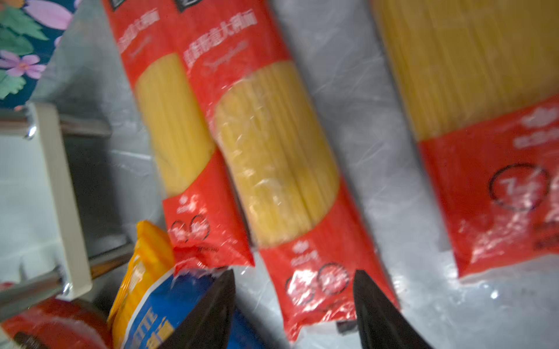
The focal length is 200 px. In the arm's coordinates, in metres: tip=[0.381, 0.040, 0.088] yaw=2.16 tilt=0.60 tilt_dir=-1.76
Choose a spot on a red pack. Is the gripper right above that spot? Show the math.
Red pack: at (492, 165)
Going straight down, the gripper lands at: (317, 244)
Offset right in the picture: about 0.086 m
Offset up in the picture: about 0.052 m
Picture right, in the arm's axes = (cos(yaw), sin(yaw)) = (cos(2.16), sin(2.16)) = (-0.556, 0.831)
Picture up, in the arm's axes = (-sin(yaw), cos(yaw)) = (-0.831, -0.556)
Move = offset right * picture right + offset up * picture up = 0.086 * (-0.556, 0.831) + 0.052 * (-0.831, -0.556) = (-0.091, 0.043) m
Target = tip + move = (0.381, 0.040) + (-0.091, 0.043) = (0.290, 0.083) m
Length of the move = sqrt((-0.091)^2 + 0.043^2) = 0.101 m
Lined up (within 0.02 m)? 0.101 >= 0.02, so no
